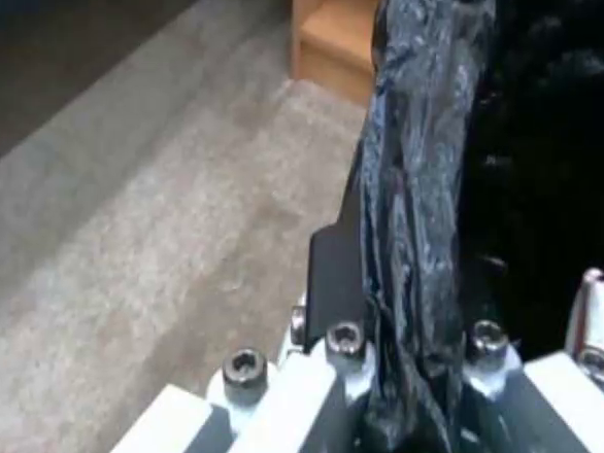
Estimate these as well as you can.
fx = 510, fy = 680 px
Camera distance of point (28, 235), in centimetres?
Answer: 57.6 cm
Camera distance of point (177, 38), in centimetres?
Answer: 81.5 cm
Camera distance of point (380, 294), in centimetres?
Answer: 9.6 cm
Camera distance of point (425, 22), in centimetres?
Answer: 10.4 cm
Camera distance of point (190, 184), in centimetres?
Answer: 63.4 cm
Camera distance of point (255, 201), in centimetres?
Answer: 62.4 cm
